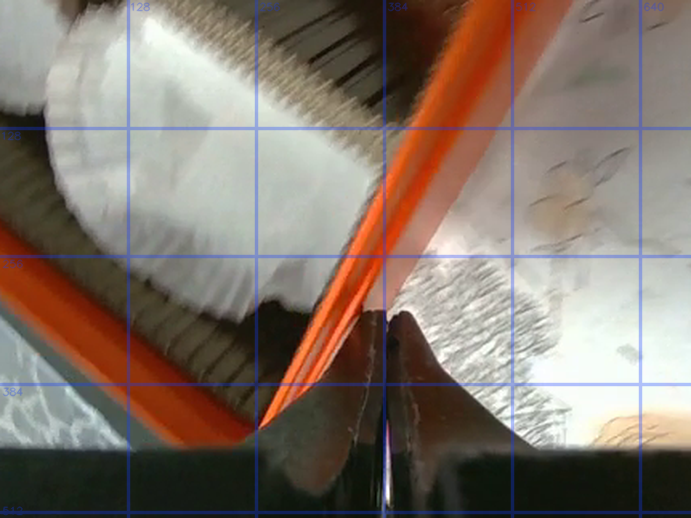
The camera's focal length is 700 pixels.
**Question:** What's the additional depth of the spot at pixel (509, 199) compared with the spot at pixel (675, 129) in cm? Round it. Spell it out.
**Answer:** three centimetres

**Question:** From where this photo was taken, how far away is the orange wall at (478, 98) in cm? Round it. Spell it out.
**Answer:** twelve centimetres

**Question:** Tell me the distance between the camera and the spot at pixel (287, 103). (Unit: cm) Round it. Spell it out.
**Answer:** fifteen centimetres

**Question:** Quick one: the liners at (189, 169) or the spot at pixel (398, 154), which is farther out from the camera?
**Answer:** the liners at (189, 169)

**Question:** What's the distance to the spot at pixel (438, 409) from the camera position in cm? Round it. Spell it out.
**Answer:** nine centimetres

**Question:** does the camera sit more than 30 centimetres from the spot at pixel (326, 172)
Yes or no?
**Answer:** no

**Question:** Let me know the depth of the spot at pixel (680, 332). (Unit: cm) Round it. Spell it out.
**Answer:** fifteen centimetres

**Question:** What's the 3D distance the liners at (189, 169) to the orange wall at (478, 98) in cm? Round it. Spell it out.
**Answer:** nine centimetres

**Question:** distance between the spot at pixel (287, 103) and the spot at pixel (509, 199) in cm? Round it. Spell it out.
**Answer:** six centimetres

